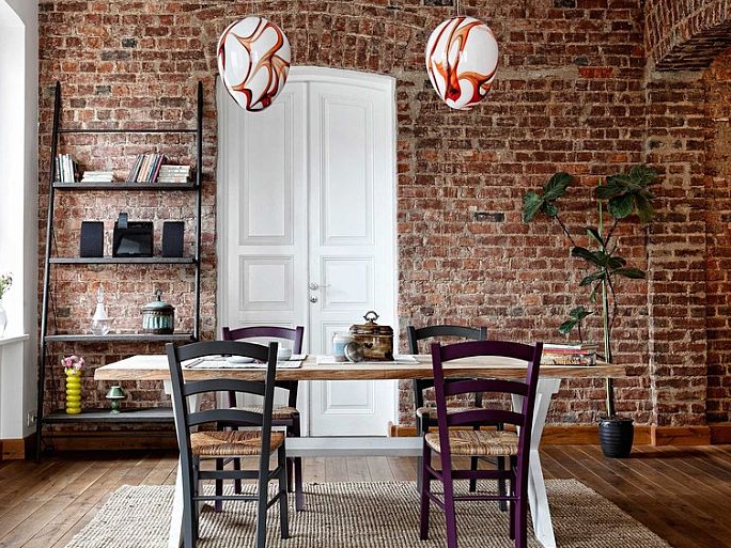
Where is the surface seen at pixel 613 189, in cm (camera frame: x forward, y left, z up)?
(593, -169, 58)

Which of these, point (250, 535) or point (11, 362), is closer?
point (250, 535)

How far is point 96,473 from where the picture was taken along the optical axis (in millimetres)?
5287

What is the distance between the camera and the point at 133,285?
19.9ft

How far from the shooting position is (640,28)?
20.5ft

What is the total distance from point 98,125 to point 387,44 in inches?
84.0

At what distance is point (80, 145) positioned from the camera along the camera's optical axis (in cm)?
606

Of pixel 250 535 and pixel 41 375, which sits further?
pixel 41 375

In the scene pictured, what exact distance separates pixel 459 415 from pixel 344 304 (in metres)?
2.89

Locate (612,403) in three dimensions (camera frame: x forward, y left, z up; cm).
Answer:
(591, -167, -87)

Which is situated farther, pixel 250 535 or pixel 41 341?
pixel 41 341

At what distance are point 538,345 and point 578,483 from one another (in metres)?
1.83

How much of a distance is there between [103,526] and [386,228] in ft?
10.2

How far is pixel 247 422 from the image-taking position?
11.6 ft

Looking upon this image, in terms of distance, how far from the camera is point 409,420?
6.11 metres

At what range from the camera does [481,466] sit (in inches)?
212

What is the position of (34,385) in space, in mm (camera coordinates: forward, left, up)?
(5984, 2309, -776)

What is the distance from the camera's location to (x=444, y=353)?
349cm

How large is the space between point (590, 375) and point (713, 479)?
1.92 metres

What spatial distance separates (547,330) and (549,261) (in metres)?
0.49

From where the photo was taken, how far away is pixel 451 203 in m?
6.16
